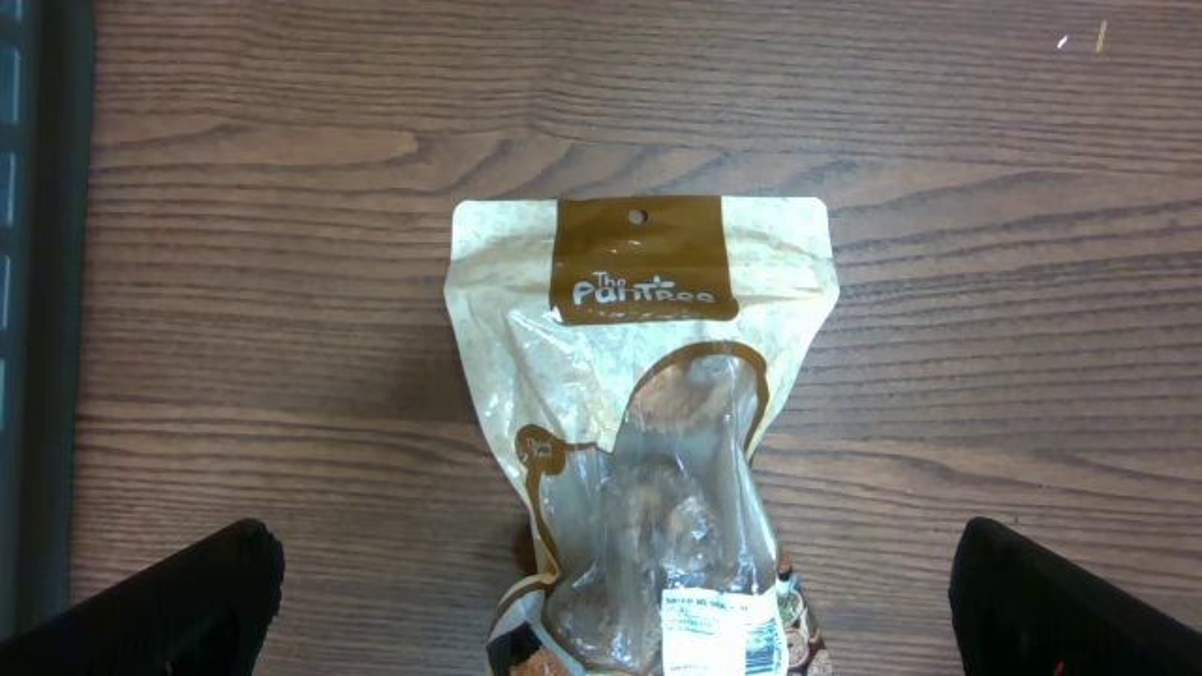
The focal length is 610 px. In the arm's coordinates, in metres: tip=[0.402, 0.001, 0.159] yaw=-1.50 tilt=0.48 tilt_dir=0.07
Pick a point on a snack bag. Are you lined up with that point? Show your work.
Snack bag: at (641, 307)
Going straight down, the gripper lands at: (599, 436)
Error right in the image ~ 0.016 m
Error up in the image ~ 0.049 m
Image right, in the arm's axes = (cos(yaw), sin(yaw)) = (cos(-1.50), sin(-1.50)) = (0.071, -0.997)
Image up, in the arm's axes = (-sin(yaw), cos(yaw)) = (0.997, 0.071)
Move = error right * image right + error up * image up = 0.016 * (0.071, -0.997) + 0.049 * (0.997, 0.071) = (0.050, -0.012) m
Goal = tip + move = (0.402, 0.001) + (0.050, -0.012) = (0.452, -0.011) m
Distance to move = sqrt(0.050**2 + (-0.012)**2) = 0.051 m
Lined up (within 0.02 m)? 0.051 >= 0.02, so no
